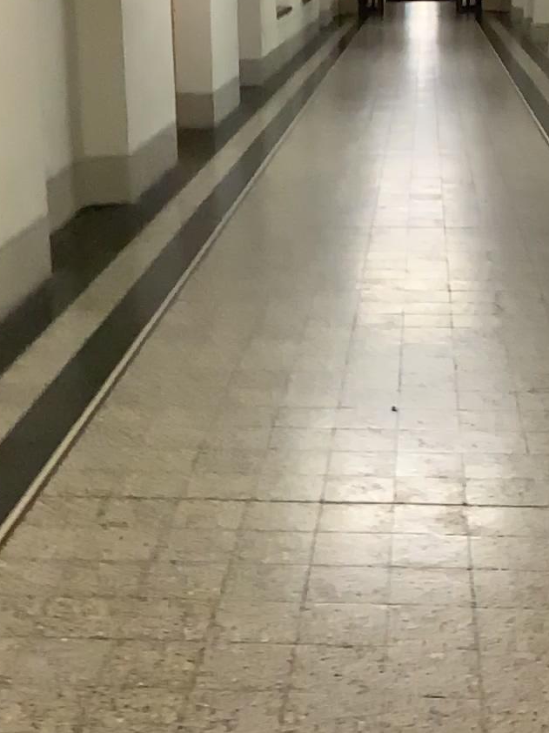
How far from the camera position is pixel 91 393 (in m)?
4.74

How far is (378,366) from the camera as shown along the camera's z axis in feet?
16.3

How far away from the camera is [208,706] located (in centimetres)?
287

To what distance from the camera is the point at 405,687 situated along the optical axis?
2931mm

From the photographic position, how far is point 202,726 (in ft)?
9.18

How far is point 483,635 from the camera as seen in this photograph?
3.13 metres

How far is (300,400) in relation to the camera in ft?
15.3

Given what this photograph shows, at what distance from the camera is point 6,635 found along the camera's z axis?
317cm

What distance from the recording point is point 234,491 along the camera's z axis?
3.95m
